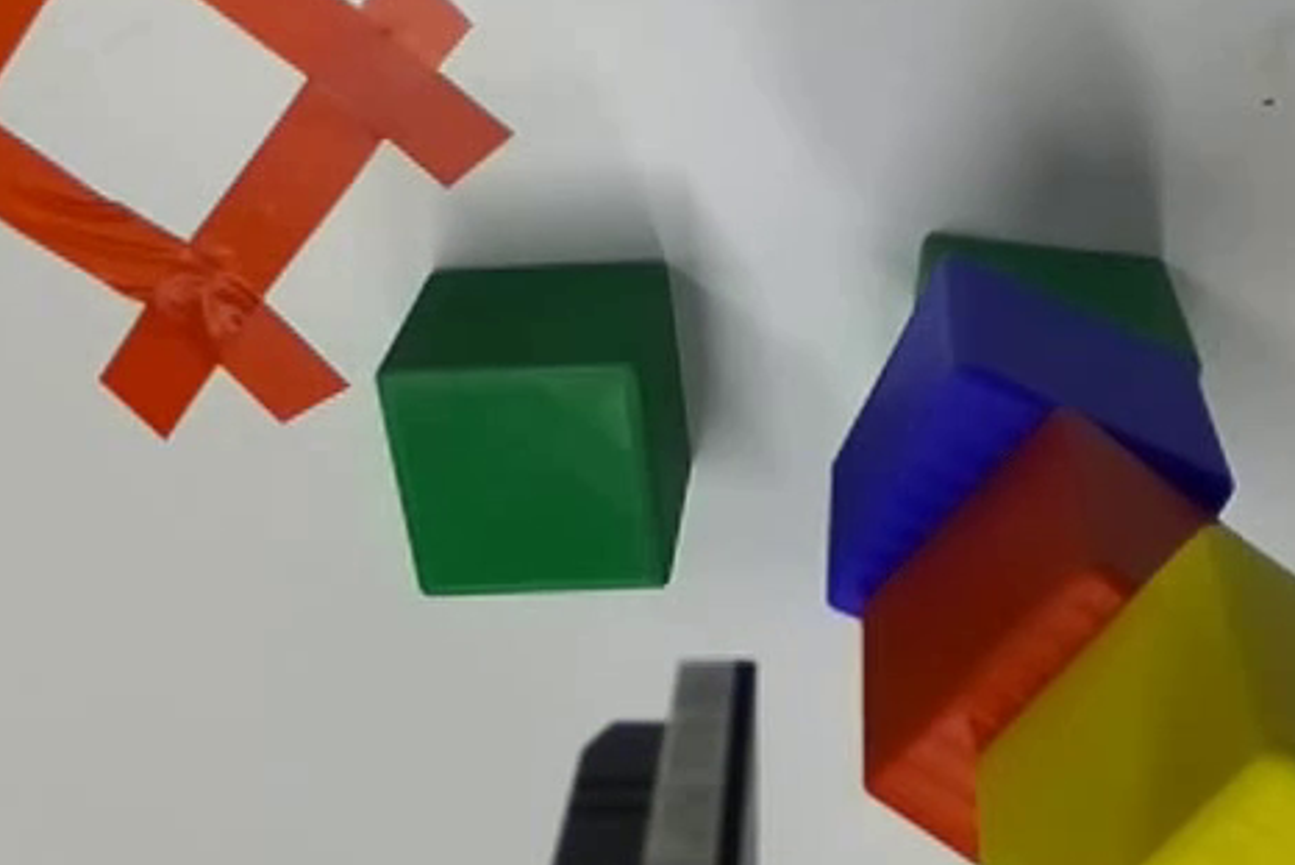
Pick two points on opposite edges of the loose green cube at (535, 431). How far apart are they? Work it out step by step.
Physical size: about 6.7 cm
Edge pixels: (527, 261), (544, 594)
Size in pixels = sqrt((544 - 527)^2 + (594 - 261)^2) = 333 px
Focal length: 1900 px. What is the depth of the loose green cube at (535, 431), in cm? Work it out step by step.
Distance from the camera = focal length * physical size / size in pixels = 1900 * 6.7 / 333 = 38.2 cm
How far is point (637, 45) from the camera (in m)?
0.37
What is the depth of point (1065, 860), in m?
0.22
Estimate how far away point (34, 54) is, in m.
0.37
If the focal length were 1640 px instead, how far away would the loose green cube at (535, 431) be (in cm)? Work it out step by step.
Distance from the camera = focal length * physical size / size in pixels = 1640 * 6.7 / 333 = 33.0 cm
